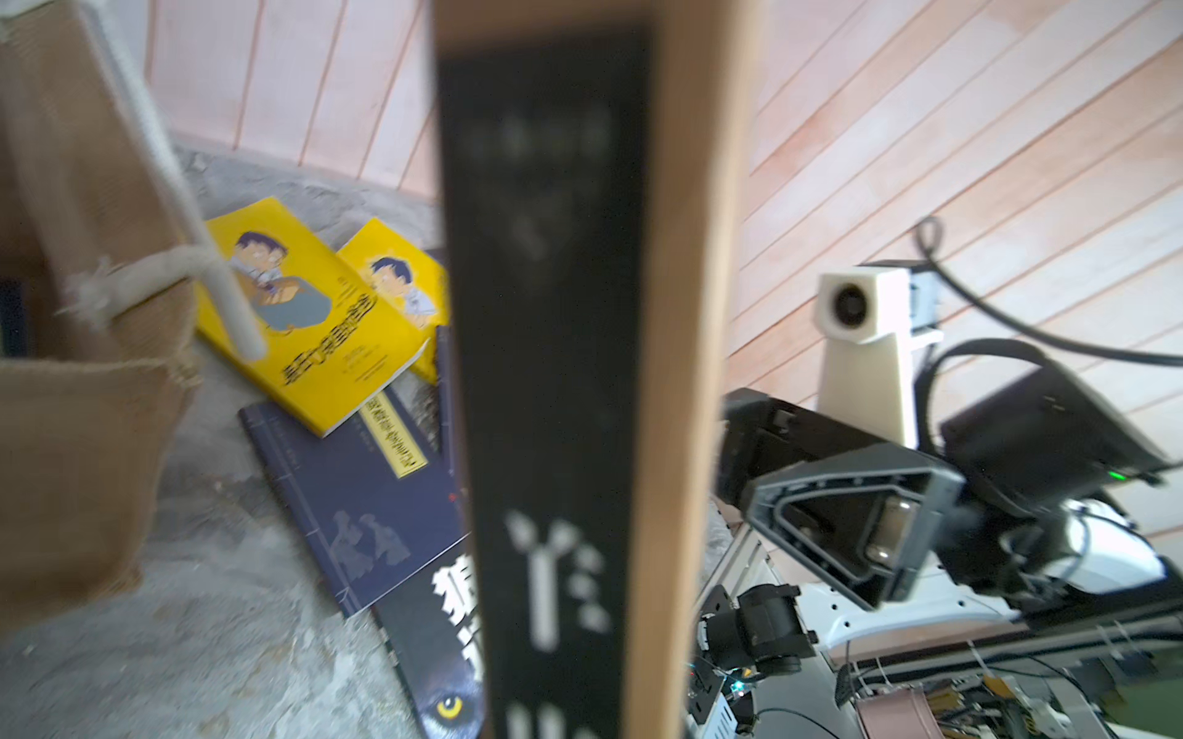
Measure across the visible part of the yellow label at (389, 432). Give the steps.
Physical size: about 8.3 cm
Endpoints: (369, 400), (413, 471)
Size in pixels = sqrt((413 - 369)^2 + (471 - 400)^2) = 84 px
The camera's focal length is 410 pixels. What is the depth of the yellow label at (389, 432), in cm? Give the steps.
Distance = focal length * physical size / size in pixels = 410 * 8.3 / 84 = 40.5 cm
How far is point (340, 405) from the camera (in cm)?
38.1
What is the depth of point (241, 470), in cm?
32.3
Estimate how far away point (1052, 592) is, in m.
0.215
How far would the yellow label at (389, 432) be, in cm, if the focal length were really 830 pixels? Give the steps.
Distance = focal length * physical size / size in pixels = 830 * 8.3 / 84 = 82.0 cm
